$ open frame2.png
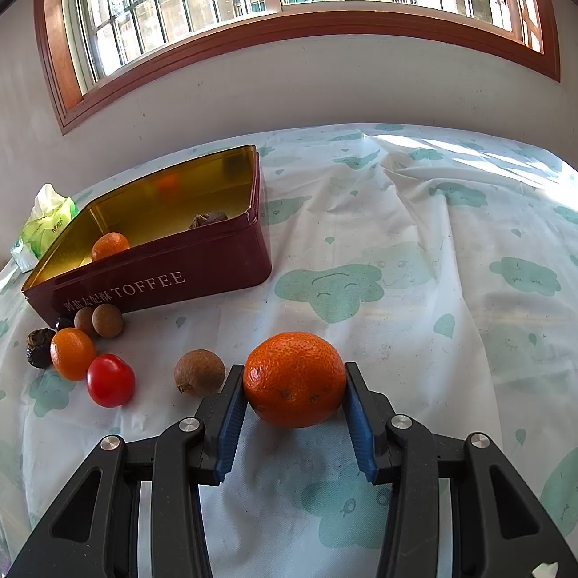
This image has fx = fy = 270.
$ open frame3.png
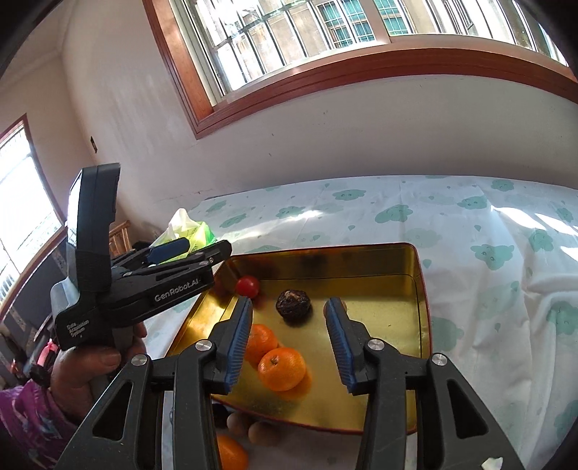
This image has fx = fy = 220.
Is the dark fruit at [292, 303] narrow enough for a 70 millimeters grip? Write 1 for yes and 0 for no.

1

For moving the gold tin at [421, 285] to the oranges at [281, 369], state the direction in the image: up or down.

down

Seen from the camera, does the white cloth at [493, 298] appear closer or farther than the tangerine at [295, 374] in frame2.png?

farther

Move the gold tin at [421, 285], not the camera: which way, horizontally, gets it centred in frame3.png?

left

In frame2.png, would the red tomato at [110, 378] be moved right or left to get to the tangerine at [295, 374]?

right

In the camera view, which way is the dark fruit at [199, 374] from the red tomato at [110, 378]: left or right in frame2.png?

right

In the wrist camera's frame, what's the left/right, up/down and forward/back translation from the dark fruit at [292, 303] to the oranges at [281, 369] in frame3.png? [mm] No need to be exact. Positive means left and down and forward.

+10, +41, -67

